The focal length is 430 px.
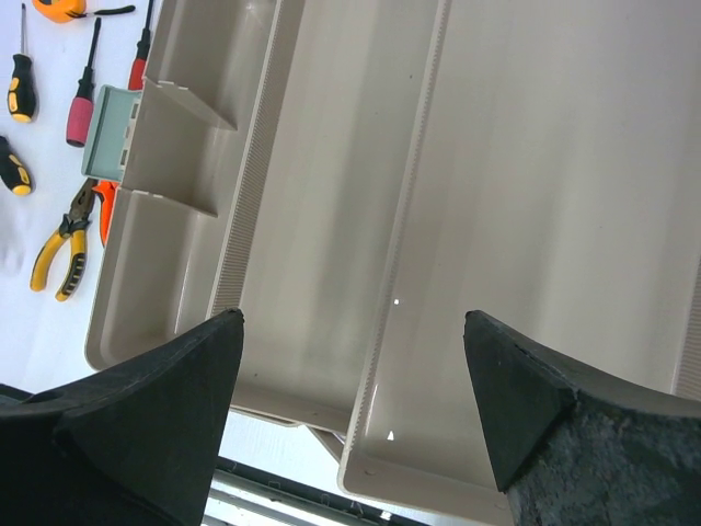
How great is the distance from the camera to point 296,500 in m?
0.456

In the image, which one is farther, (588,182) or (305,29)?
(305,29)

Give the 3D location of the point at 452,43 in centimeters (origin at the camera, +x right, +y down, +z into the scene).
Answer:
(5.9, -13.4, 25.4)

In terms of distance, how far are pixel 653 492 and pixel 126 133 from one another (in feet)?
1.408

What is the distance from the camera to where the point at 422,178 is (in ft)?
0.829

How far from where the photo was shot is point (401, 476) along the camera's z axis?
0.231m

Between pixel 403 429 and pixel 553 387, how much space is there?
17.7cm

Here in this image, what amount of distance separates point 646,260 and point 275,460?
39.1 cm

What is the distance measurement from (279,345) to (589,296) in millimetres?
213

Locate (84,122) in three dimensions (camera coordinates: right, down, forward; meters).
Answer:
(-0.315, -0.170, 0.495)

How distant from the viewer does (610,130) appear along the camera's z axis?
23.6 cm

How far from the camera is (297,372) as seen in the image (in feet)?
1.062

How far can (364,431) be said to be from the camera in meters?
0.246

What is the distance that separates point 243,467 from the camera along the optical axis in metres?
0.473

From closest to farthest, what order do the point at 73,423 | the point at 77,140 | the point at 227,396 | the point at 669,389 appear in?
the point at 73,423, the point at 227,396, the point at 669,389, the point at 77,140

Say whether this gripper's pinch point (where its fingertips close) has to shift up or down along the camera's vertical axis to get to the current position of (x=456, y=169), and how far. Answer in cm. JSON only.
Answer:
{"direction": "up", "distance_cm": 7.6}

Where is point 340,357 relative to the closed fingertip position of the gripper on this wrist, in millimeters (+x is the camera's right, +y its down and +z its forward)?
(-10, 48, 169)

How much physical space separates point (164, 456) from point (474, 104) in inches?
9.34

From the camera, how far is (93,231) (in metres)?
0.500

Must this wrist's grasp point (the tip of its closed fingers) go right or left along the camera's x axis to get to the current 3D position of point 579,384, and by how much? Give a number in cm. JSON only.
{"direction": "right", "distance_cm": 4.4}

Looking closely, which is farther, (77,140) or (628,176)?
(77,140)

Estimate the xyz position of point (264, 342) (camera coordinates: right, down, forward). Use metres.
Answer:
(-0.069, 0.057, 0.329)

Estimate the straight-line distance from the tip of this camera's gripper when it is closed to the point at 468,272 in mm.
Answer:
117

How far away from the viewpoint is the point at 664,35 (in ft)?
0.768

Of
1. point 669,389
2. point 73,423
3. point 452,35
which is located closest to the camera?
point 73,423

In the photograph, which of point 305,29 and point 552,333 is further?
point 305,29

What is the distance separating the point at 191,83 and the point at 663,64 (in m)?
0.395
